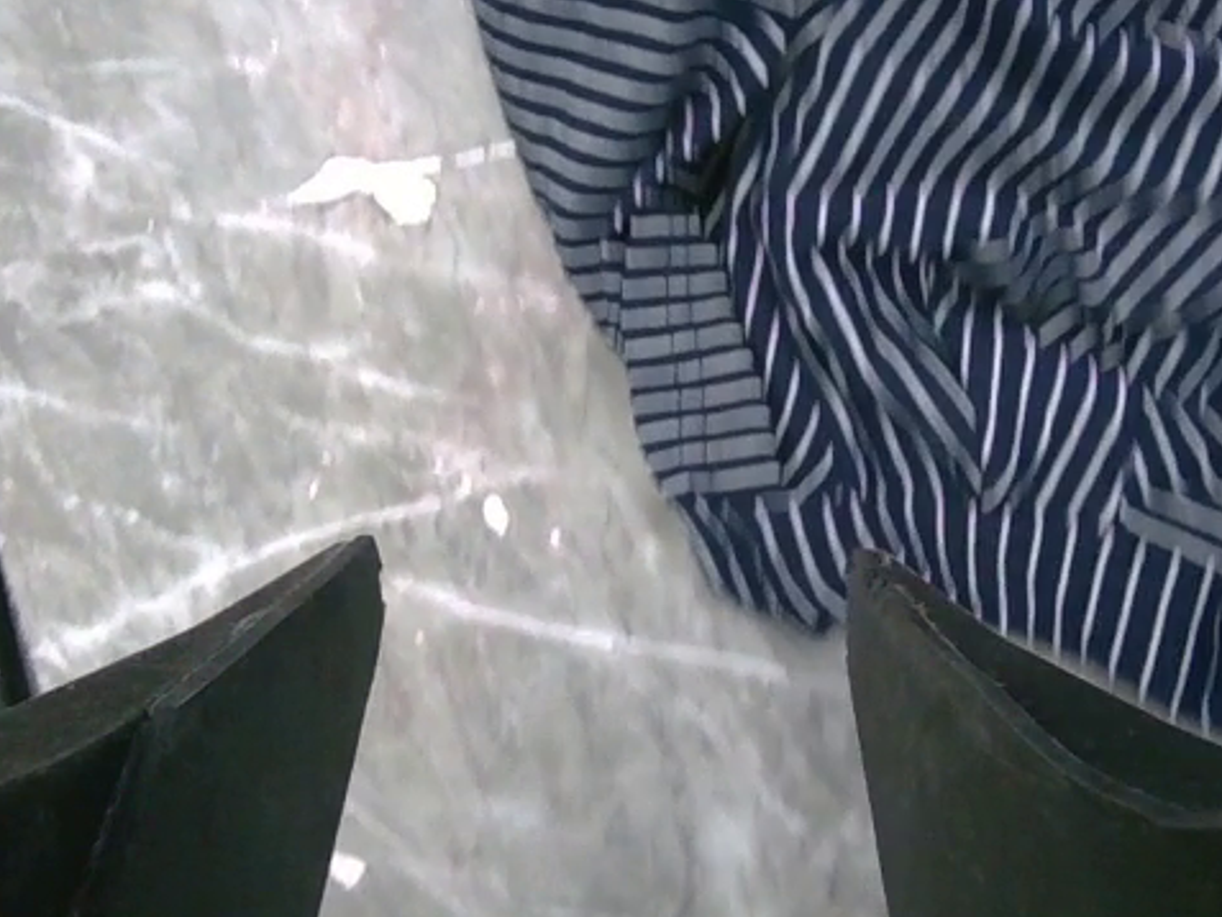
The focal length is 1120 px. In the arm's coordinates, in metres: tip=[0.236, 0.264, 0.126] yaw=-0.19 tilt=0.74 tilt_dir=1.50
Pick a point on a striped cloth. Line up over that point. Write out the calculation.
Striped cloth: pixel (1136, 249)
Spot straight below the gripper: (674, 461)
Gap right in the image ~ 0.094 m
Gap up in the image ~ 0.045 m
Image right, in the arm's axes = (cos(yaw), sin(yaw)) = (cos(-0.19), sin(-0.19)) = (0.982, -0.189)
Image up, in the arm's axes = (-sin(yaw), cos(yaw)) = (0.189, 0.982)
Move = gap right * image right + gap up * image up = 0.094 * (0.982, -0.189) + 0.045 * (0.189, 0.982) = (0.101, 0.026) m
New position = tip + move = (0.236, 0.264) + (0.101, 0.026) = (0.337, 0.290) m
Length of the move = sqrt(0.101**2 + 0.026**2) = 0.104 m
Lined up before moving (within 0.02 m)? 0.104 >= 0.02, so no
